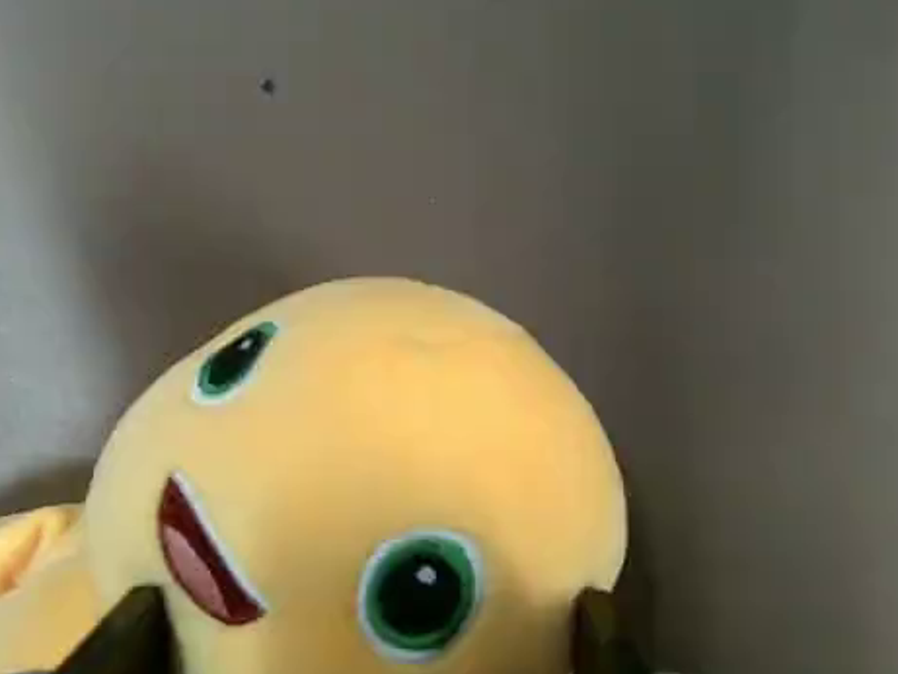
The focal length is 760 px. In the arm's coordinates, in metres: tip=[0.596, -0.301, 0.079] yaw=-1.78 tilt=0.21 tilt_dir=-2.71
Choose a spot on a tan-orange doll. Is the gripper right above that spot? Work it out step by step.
Tan-orange doll: at (367, 497)
Going straight down, the gripper lands at: (376, 608)
Gap right in the picture: about -0.002 m
Gap up in the picture: about 0.038 m
Picture right, in the arm's axes = (cos(yaw), sin(yaw)) = (cos(-1.78), sin(-1.78)) = (-0.208, -0.978)
Picture up, in the arm's axes = (-sin(yaw), cos(yaw)) = (0.978, -0.208)
Move = gap right * picture right + gap up * picture up = -0.002 * (-0.208, -0.978) + 0.038 * (0.978, -0.208) = (0.038, -0.006) m
Goal = tip + move = (0.596, -0.301) + (0.038, -0.006) = (0.634, -0.307) m
Distance to move = sqrt(0.038^2 + (-0.006)^2) = 0.038 m
Lined up (within 0.02 m)? 0.038 >= 0.02, so no
